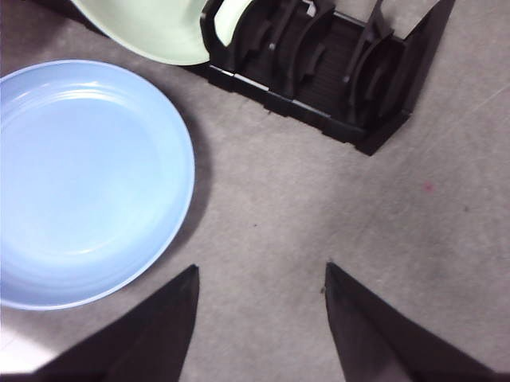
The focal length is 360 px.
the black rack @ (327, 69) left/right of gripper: right
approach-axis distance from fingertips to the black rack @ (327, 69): 10 in
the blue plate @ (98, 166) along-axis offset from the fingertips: 7 in
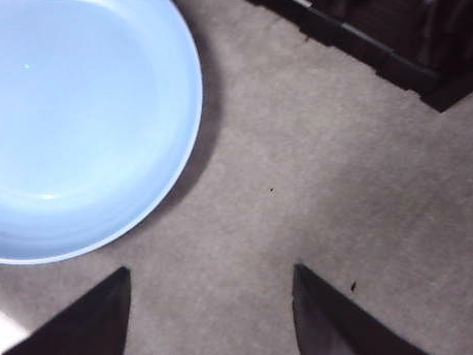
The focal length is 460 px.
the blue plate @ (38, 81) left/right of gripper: left
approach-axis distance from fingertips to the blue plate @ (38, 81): 8 in
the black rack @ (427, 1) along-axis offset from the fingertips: 6 in
